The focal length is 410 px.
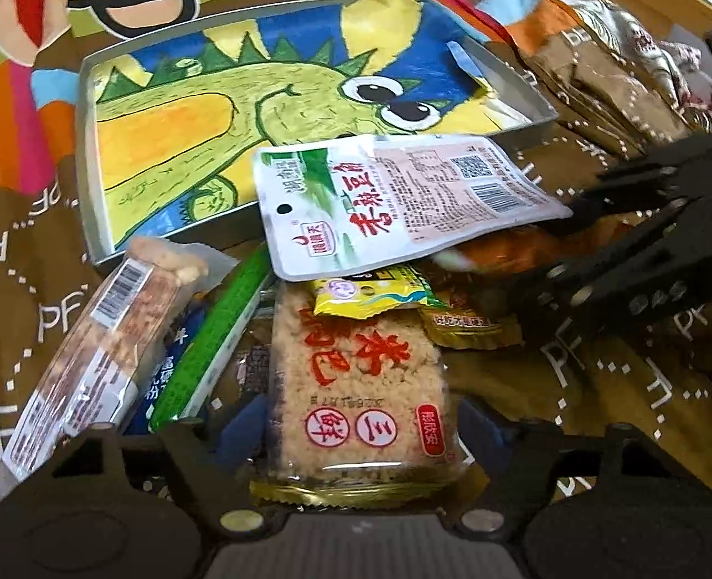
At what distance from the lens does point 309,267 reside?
6.62 inches

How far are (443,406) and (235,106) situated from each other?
0.268 meters

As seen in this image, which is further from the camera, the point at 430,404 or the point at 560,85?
the point at 560,85

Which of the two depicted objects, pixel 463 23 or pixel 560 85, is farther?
pixel 463 23

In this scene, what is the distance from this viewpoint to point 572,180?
0.863 ft

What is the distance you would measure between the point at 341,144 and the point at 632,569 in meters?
0.226

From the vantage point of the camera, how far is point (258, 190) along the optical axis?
7.78 inches

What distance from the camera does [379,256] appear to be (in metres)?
0.176

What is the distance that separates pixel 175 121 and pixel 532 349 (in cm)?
29.4

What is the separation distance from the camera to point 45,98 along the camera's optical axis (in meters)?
0.232

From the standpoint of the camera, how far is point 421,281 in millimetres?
174

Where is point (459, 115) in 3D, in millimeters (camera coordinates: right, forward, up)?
(86, 314, 146)

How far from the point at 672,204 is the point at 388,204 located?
0.131m

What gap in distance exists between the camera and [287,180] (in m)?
0.202

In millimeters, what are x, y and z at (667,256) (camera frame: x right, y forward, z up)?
(104, 108, 12)

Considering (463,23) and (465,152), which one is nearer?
(465,152)

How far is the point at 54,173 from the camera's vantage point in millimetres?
219

